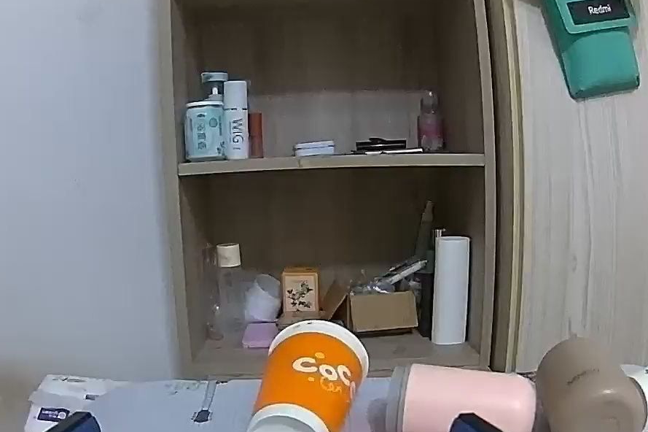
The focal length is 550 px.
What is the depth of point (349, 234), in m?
1.048
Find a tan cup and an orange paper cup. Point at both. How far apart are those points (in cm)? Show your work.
Tan cup: at (596, 411), depth ≈ 32.3 cm
Orange paper cup: at (317, 365), depth ≈ 41.1 cm
Gap across the image ≈ 19.4 cm
Depth gap = 41.1 - 32.3 = 8.8 cm
Total distance = √(gap across the image² + depth gap²) = √(19.4² + 8.8²) = 21.3 cm
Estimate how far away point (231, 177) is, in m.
1.031
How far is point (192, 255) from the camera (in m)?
0.851
